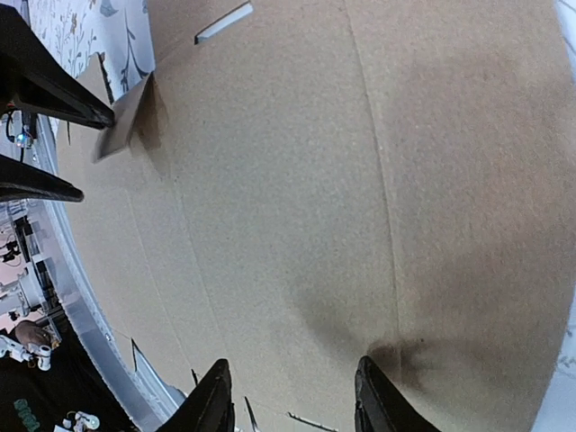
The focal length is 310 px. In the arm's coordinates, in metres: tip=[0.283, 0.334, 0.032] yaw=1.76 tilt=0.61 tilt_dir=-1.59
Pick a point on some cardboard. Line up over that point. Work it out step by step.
Cardboard: pixel (340, 184)
Going straight down, the gripper lands at: (320, 343)
Gap right in the image: about 0.006 m
Gap up in the image: about 0.060 m
Image right, in the arm's axes = (cos(yaw), sin(yaw)) = (cos(1.76), sin(1.76)) = (-0.188, 0.982)
Image up, in the arm's axes = (-sin(yaw), cos(yaw)) = (-0.982, -0.188)
Move = gap right * image right + gap up * image up = 0.006 * (-0.188, 0.982) + 0.060 * (-0.982, -0.188) = (-0.060, -0.005) m
Target = tip + move = (0.283, 0.334) + (-0.060, -0.005) = (0.223, 0.329) m
Length of the move = sqrt((-0.060)^2 + (-0.005)^2) = 0.060 m
Lined up to begin with (within 0.02 m)? 0.060 >= 0.02, so no
